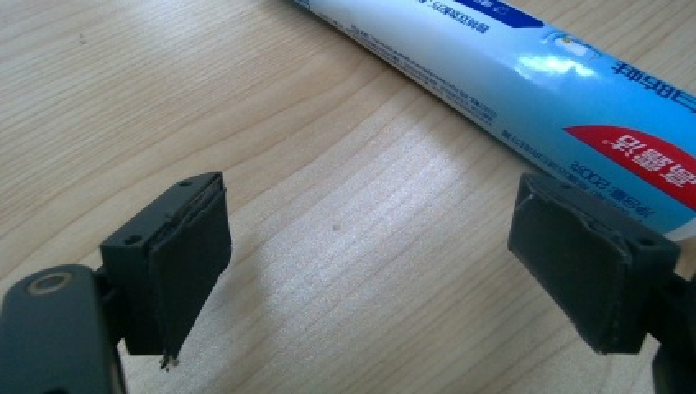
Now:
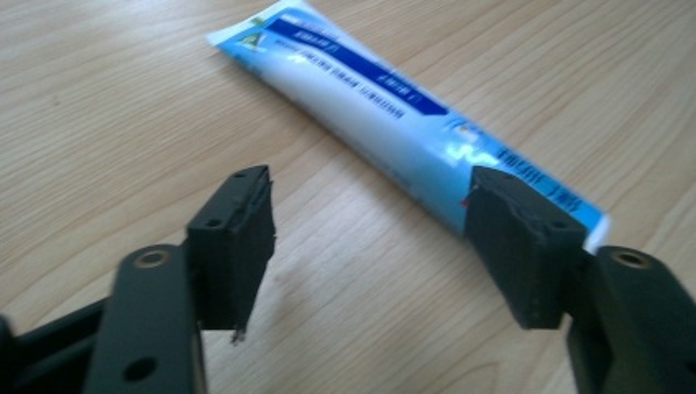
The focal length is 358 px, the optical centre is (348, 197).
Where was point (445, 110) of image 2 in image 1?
[541, 22]
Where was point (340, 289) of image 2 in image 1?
[411, 240]
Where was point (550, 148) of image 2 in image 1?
hidden
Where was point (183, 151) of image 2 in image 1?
[222, 90]
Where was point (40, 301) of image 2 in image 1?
[68, 249]
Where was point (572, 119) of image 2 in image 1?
[677, 49]
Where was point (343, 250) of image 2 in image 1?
[412, 196]
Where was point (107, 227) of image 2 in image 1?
[140, 170]
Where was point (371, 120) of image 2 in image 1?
[447, 39]
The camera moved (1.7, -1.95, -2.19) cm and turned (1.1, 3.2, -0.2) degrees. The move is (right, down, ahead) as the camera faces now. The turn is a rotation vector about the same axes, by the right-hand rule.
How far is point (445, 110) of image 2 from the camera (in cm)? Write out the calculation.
In image 1: (541, 22)
Lens distortion: small
With the camera's turn undone = (541, 22) rotated by (-1.1, -3.2, 0.2) degrees = (515, 36)
Shift in y = 36 - 110 = -74 px
Pixels from centre = 36 - 197 = -161 px
Depth = (focal length * move down - pixels from centre * move ahead) / shift = (358 * (-1.95) - (-161) * (-2.19)) / (-74) = (-698.1 - 352.59) / (-74) = -1050.69 / (-74) = 14.2 cm
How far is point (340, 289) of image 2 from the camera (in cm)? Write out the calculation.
In image 1: (411, 240)
Lens distortion: small
With the camera's turn undone = (411, 240) rotated by (-1.1, -3.2, 0.2) degrees = (391, 247)
Shift in x = 391 - 340 = 51 px
Pixels from centre = 391 - 348 = 43 px
Depth = (focal length * move right - pixels from centre * move ahead) / shift = (358 * 1.7 - 43 * (-2.19)) / 51 = (608.6 - (-94.17)) / 51 = 702.77 / 51 = 13.8 cm
